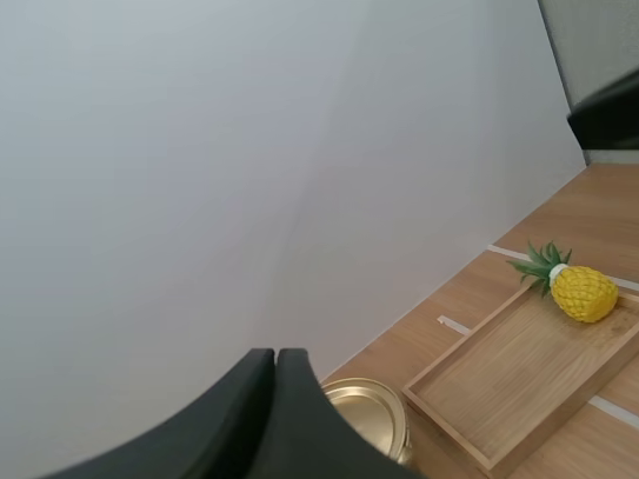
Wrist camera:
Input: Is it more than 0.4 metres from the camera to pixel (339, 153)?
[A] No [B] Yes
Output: B
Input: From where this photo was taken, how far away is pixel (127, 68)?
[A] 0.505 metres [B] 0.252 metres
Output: A
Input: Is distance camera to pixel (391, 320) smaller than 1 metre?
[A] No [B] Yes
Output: B
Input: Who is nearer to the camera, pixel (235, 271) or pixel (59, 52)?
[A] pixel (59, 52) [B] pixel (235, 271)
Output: A
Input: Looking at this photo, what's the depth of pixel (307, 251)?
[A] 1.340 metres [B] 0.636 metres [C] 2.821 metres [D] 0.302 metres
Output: B
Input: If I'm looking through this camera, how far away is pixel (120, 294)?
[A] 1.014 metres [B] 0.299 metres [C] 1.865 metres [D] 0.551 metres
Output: D
